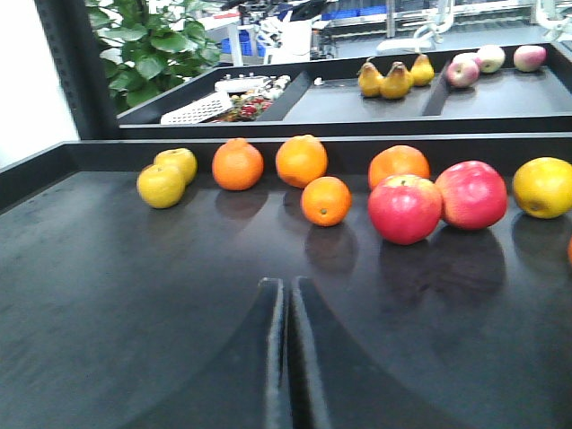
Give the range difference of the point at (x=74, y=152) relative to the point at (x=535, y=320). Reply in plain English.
57.8 centimeters more distance.

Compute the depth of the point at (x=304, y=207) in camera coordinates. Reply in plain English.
About 68.2 centimeters.

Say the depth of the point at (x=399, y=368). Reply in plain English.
43.4 centimeters, roughly.

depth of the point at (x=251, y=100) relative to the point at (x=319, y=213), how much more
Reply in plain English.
My estimate is 70.9 centimeters.

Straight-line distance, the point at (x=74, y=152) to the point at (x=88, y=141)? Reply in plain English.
approx 4.3 centimeters

